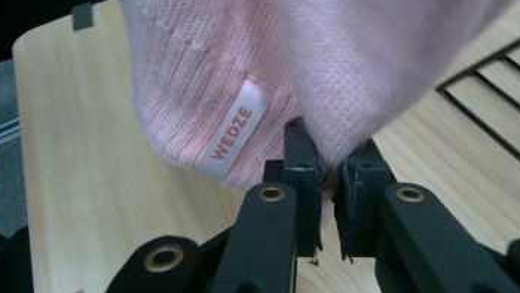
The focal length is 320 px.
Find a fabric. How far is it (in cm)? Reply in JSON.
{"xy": [340, 21], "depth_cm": 8.0}
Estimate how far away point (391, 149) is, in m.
0.22
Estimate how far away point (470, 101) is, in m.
0.23
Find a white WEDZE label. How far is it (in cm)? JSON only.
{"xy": [248, 109], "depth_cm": 11.3}
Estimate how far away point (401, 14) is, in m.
0.08
